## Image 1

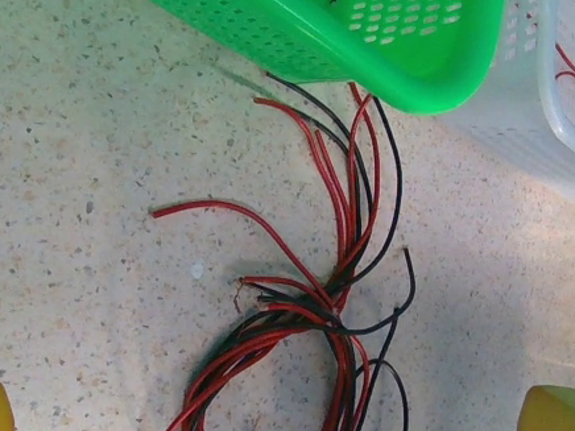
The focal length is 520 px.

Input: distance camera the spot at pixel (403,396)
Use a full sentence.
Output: The distance from the camera to the spot at pixel (403,396) comes out to 0.346 meters.
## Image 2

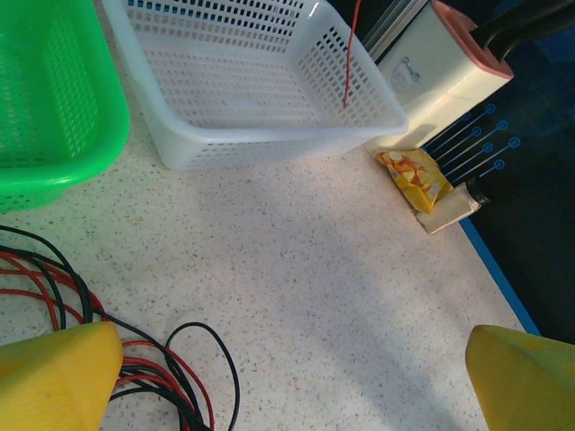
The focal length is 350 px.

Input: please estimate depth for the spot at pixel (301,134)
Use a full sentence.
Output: The z-distance from the camera to the spot at pixel (301,134) is 0.336 meters.
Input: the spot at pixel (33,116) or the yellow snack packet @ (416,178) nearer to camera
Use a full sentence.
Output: Depth-wise, of the spot at pixel (33,116) and the yellow snack packet @ (416,178), the nearer is the spot at pixel (33,116).
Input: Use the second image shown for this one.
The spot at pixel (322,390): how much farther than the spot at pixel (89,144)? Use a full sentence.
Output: Along the optical axis, the spot at pixel (322,390) is offset behind the spot at pixel (89,144) by 0.068 meters.
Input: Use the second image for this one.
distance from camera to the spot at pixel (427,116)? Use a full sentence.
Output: The spot at pixel (427,116) is at a depth of 0.516 meters.
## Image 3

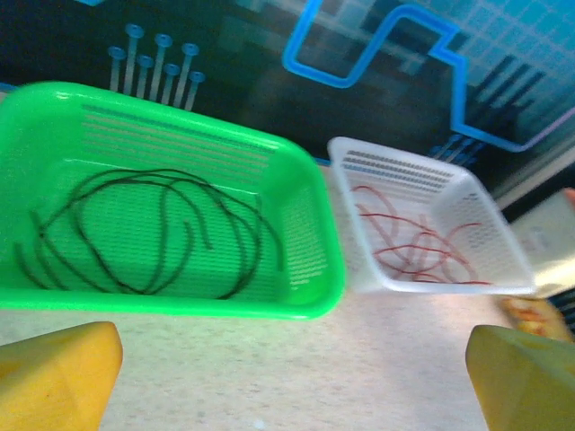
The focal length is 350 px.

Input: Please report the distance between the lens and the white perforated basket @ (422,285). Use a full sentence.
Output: The white perforated basket @ (422,285) is at a depth of 0.441 meters.
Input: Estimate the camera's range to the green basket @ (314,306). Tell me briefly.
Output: The scene depth at the green basket @ (314,306) is 0.365 meters.
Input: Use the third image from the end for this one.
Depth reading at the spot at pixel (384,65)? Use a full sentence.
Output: Measured from the camera, the spot at pixel (384,65) is 0.211 meters away.
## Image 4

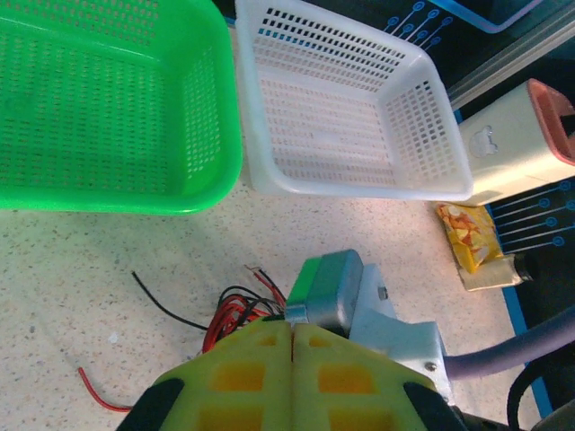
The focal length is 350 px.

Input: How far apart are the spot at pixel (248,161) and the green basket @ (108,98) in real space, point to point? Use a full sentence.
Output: Taking depth into account, the spot at pixel (248,161) and the green basket @ (108,98) are 0.168 meters apart.
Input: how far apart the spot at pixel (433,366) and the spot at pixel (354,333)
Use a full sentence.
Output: Between the spot at pixel (433,366) and the spot at pixel (354,333), the distance is 0.026 meters.
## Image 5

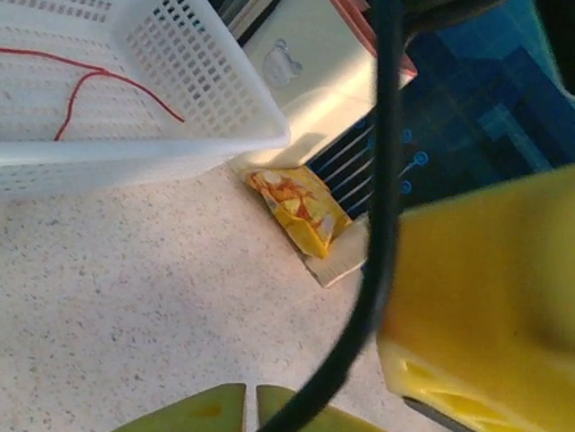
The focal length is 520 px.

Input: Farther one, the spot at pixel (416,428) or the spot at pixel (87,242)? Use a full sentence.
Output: Of the spot at pixel (416,428) and the spot at pixel (87,242), the camera is farther from the spot at pixel (416,428).
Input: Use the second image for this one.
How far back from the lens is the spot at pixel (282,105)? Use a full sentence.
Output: The spot at pixel (282,105) is at a depth of 0.509 meters.
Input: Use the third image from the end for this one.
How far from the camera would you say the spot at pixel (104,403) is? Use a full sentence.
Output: Measured from the camera, the spot at pixel (104,403) is 0.088 meters away.
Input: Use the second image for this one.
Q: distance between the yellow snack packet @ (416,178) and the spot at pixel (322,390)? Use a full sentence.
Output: The yellow snack packet @ (416,178) and the spot at pixel (322,390) are 0.345 meters apart.
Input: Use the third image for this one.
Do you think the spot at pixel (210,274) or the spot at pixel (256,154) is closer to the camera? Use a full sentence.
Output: For the spot at pixel (210,274) versus the spot at pixel (256,154), closer to the camera is the spot at pixel (210,274).
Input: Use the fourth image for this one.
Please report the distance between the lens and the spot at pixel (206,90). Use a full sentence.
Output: The spot at pixel (206,90) is at a depth of 0.374 meters.
